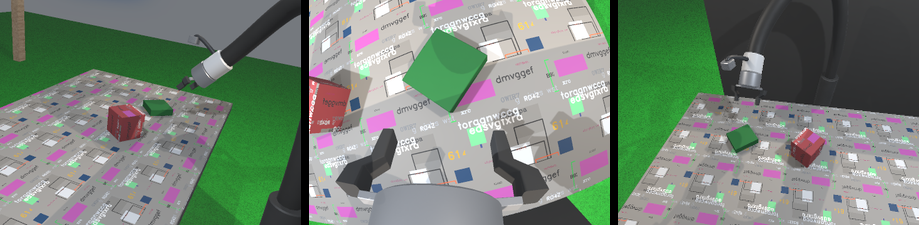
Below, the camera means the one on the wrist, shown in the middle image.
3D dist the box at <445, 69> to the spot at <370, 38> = 0.166 meters
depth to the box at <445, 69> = 0.232 meters
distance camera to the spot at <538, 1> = 0.236 meters
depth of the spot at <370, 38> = 0.279 meters
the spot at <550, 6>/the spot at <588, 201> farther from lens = the spot at <588, 201>
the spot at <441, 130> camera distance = 0.255 meters
